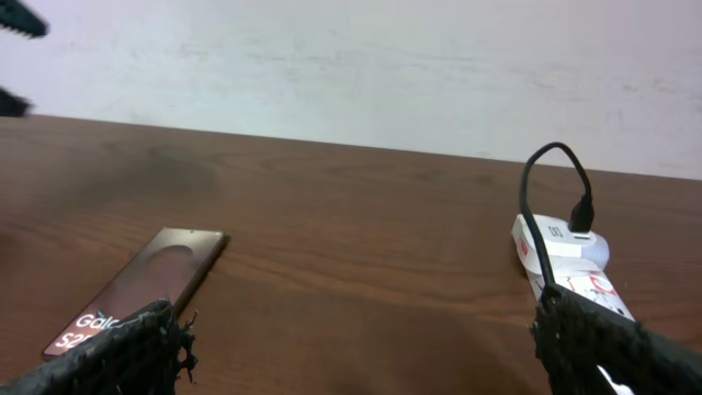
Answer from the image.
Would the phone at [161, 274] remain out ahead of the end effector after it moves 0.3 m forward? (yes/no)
no
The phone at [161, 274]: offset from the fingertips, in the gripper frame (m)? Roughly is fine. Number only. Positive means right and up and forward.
-0.17, -0.13, 0.19
